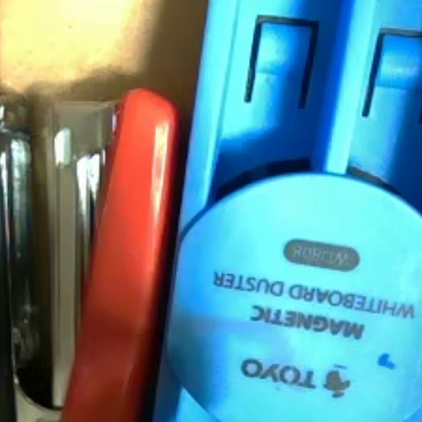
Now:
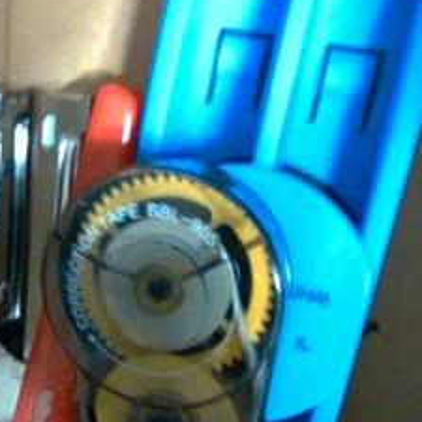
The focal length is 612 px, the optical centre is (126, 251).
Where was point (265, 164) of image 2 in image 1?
[336, 166]
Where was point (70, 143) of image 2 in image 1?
[91, 157]
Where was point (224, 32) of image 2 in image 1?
[262, 20]
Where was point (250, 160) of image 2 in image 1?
[312, 162]
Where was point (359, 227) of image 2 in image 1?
out of view
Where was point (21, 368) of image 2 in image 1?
[54, 417]
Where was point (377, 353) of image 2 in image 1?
out of view
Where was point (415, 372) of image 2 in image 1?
out of view
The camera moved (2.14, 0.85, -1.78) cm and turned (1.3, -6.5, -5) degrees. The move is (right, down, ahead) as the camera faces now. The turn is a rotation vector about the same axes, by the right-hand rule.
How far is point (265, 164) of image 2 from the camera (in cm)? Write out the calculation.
Same point in image 1: (336, 166)
Lens distortion: small
Without the rotation = (336, 166) rotated by (-1.3, 6.5, 5) degrees = (423, 199)
Disparity in x = 423 - 265 = 158 px
Pixels from centre = 423 - 126 = 297 px
Depth = (focal length * move right - pixels from centre * move ahead) / disparity = (612 * 2.14 - 297 * (-1.78)) / 158 = (1309.68 - (-528.66)) / 158 = 1838.34 / 158 = 11.6 cm
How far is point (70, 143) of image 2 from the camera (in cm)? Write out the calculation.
Same point in image 1: (91, 157)
Lens distortion: small
Without the rotation = (91, 157) rotated by (-1.3, 6.5, 5) degrees = (168, 171)
Disparity in x = 168 - 70 = 98 px
Pixels from centre = 168 - 126 = 42 px
Depth = (focal length * move right - pixels from centre * move ahead) / disparity = (612 * 2.14 - 42 * (-1.78)) / 98 = (1309.68 - (-74.76)) / 98 = 1384.44 / 98 = 14.1 cm
